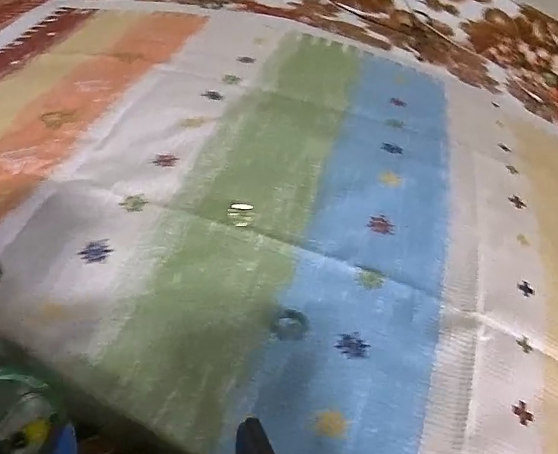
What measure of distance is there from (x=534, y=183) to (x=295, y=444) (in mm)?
418

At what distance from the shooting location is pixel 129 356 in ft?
0.873

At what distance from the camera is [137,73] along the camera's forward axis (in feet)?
1.664

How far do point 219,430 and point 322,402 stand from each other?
0.065 metres

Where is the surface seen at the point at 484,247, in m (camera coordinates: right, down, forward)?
(0.185, 0.010, 0.386)

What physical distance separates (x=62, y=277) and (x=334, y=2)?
0.696 m

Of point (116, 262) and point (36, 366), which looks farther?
point (116, 262)

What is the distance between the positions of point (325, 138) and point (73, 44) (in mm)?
374

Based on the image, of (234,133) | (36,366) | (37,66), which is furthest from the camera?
(37,66)

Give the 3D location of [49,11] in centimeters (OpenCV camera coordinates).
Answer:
(-35.1, -38.4, 66.0)

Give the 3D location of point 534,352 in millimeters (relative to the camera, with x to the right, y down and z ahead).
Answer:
(208, 84, 321)

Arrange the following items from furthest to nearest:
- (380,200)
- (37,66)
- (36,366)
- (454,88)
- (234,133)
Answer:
(454,88) → (37,66) → (234,133) → (380,200) → (36,366)

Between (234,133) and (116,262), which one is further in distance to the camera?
(234,133)

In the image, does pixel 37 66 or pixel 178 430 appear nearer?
pixel 178 430

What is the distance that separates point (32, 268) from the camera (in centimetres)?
29.6

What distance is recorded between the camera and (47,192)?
0.352m

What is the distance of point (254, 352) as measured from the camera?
0.283m

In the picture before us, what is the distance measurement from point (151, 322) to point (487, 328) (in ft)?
0.813

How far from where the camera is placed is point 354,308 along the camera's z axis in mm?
318

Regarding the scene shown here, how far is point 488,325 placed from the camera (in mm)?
329

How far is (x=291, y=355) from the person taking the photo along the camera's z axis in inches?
11.22

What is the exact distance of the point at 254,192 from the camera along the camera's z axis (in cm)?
38.4

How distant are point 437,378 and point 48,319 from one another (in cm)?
26.3
